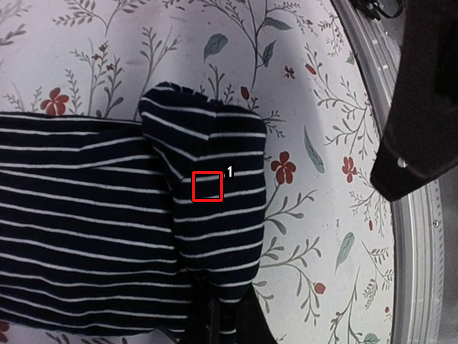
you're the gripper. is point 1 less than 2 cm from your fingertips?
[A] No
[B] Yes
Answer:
[A]
